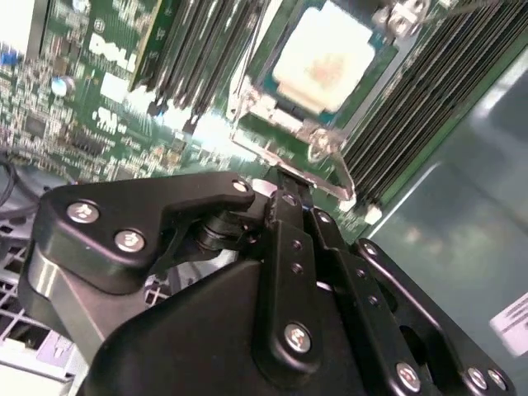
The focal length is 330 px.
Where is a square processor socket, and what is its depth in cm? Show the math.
Pixel: (327, 55)
Endpoints: (289, 38), (359, 81)
Apparent span = sqrt((359 - 289)**2 + (81 - 38)**2) = 82 px
Actual span ~ 4.4 cm
Distance from the camera = focal length * actual span / apparent span = 330 * 4.4 / 82 = 17.7 cm
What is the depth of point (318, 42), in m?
0.168
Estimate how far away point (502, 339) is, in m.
0.126
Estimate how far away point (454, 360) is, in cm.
8.5
